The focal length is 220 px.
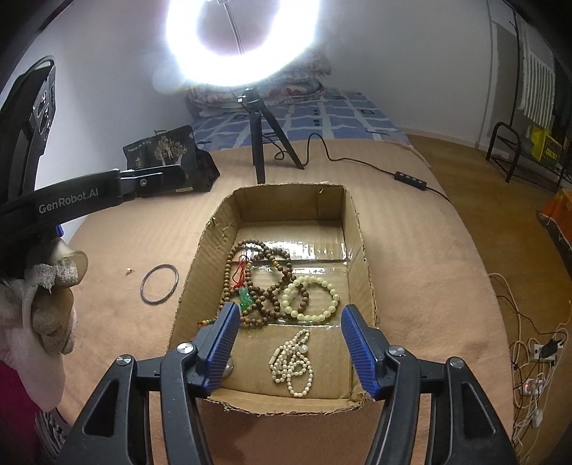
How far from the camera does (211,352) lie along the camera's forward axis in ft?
0.254

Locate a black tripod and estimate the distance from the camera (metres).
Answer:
(257, 142), 0.367 metres

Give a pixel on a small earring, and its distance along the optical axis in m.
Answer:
(129, 271), 0.309 m

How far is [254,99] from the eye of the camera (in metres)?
0.326

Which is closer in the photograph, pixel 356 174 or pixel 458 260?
pixel 458 260

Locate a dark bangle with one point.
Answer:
(159, 284)

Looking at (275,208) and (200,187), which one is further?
(200,187)

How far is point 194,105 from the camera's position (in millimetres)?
959

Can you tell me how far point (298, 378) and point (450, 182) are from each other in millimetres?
1286

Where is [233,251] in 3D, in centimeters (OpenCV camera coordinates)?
(-7.3, 0.5, 29.4)

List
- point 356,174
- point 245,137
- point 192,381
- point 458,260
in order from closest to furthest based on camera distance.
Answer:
point 192,381 < point 458,260 < point 356,174 < point 245,137

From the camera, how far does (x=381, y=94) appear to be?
119.7cm

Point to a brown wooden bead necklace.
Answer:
[268,286]

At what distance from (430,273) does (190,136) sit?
1.534 feet

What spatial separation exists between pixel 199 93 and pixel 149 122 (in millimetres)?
350

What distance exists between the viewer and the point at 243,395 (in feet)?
0.566

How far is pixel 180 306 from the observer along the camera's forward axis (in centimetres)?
18.8

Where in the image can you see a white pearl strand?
[293, 364]

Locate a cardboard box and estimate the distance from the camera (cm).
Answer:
(357, 229), 22.8 cm

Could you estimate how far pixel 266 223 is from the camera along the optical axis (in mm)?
330

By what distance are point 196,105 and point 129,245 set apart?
0.998 metres

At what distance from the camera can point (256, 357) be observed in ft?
0.669

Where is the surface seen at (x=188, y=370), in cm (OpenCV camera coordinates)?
(-3.7, 4.6, 6.8)
